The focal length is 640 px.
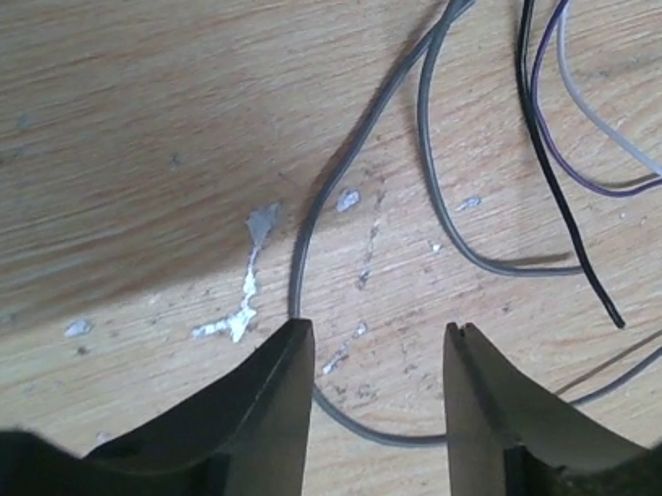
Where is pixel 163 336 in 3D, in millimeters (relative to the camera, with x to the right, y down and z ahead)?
(-44, 23, 169)

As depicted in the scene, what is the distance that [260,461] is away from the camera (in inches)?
3.37

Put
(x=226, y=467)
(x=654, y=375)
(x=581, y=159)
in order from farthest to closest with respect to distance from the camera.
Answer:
(x=654, y=375)
(x=581, y=159)
(x=226, y=467)

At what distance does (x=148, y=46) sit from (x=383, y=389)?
122 millimetres

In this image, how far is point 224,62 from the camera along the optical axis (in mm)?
149

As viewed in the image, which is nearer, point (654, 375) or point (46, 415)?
point (46, 415)

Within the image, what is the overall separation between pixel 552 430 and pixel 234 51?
0.110 meters

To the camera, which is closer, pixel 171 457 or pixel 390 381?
pixel 171 457

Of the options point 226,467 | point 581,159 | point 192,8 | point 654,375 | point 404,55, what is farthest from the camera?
point 654,375

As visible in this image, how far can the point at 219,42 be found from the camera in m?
0.148

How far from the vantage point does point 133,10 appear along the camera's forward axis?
139mm

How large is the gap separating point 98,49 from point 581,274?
165 millimetres

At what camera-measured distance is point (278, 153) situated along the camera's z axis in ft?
0.531

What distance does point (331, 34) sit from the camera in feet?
0.511

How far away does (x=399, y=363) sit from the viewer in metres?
0.201

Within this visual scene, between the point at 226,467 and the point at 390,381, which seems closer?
the point at 226,467

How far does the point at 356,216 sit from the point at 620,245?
10.4 cm

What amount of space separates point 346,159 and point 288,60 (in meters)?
0.029

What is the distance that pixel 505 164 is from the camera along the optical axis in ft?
0.615

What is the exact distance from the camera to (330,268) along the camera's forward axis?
0.179m

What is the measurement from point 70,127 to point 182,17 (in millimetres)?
34

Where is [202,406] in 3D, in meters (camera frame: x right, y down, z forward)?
(-0.019, 0.023, 0.093)

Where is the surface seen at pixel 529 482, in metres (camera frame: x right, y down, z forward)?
(0.019, 0.023, 0.059)
